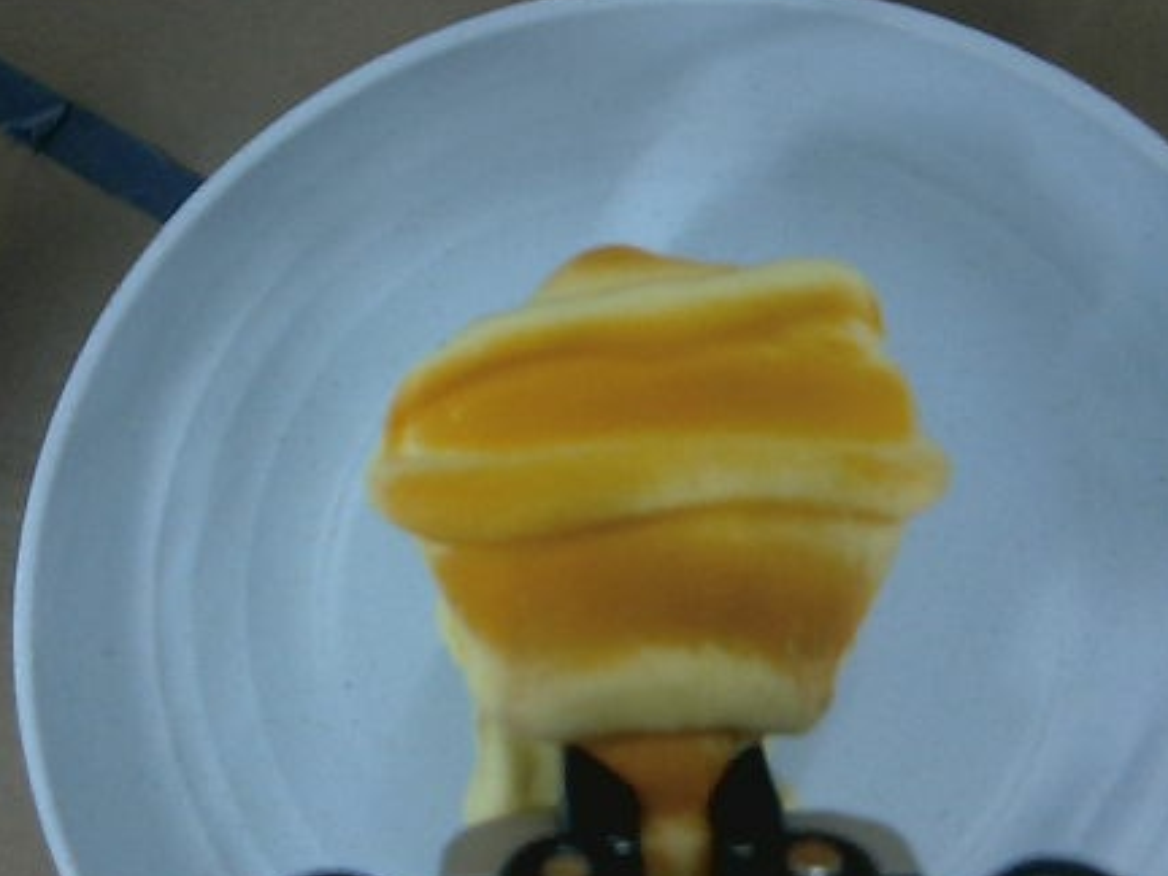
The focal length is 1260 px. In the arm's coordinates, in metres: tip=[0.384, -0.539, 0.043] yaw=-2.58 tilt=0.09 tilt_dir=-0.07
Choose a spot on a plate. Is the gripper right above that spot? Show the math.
Plate: at (1134, 661)
Going straight down, the gripper lands at: (652, 760)
Offset right in the image ~ 0.076 m
Offset up in the image ~ -0.002 m
Image right, in the arm's axes = (cos(yaw), sin(yaw)) = (cos(-2.58), sin(-2.58)) = (-0.846, -0.533)
Image up, in the arm's axes = (-sin(yaw), cos(yaw)) = (0.533, -0.846)
Move = offset right * image right + offset up * image up = 0.076 * (-0.846, -0.533) + (-0.002) * (0.533, -0.846) = (-0.065, -0.039) m
Target = tip + move = (0.384, -0.539) + (-0.065, -0.039) = (0.319, -0.578) m
Distance to move = sqrt((-0.065)**2 + (-0.039)**2) = 0.076 m
Lined up (within 0.02 m)? 0.076 >= 0.02, so no
